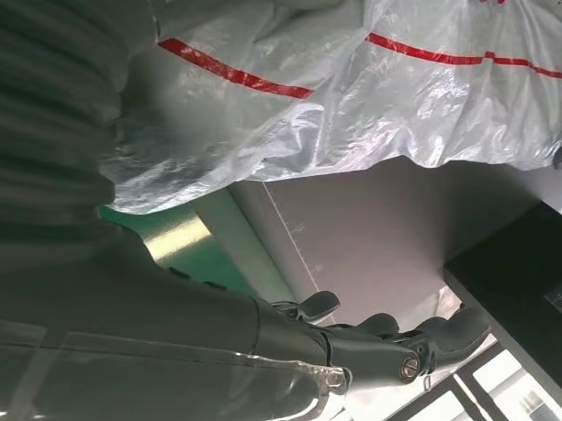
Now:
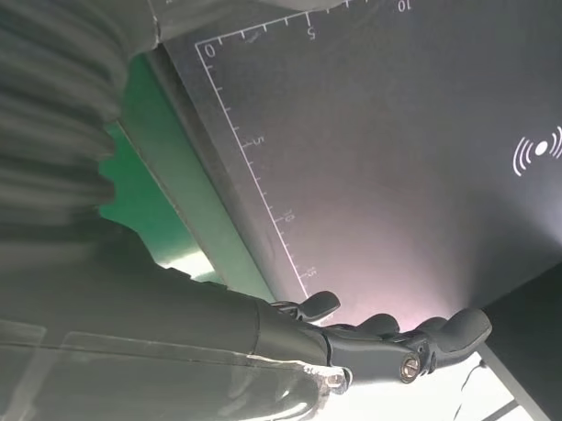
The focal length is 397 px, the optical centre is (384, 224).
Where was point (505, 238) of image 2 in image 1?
[477, 190]
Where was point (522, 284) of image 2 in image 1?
[495, 231]
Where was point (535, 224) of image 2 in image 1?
[504, 174]
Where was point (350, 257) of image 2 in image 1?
[336, 214]
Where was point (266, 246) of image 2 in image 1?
[260, 208]
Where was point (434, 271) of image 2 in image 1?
[414, 222]
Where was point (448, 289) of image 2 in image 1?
[427, 239]
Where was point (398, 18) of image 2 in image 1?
out of view
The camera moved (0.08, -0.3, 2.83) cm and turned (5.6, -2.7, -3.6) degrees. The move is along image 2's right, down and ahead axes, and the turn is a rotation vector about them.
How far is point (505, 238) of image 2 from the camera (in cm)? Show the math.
In image 1: (477, 190)
Lens distortion: small
Corrected for the turn = (477, 190) rotated by (-5.6, 2.7, 3.6) degrees = (497, 235)
Shift in x = 497 - 505 = -8 px, too small to triangulate
Depth ≈ 35.4 cm
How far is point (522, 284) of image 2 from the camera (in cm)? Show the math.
In image 1: (495, 231)
Lens distortion: small
Corrected for the turn = (495, 231) rotated by (-5.6, 2.7, 3.6) degrees = (514, 278)
Shift in x = 514 - 522 = -8 px, too small to triangulate
Depth ≈ 41.3 cm
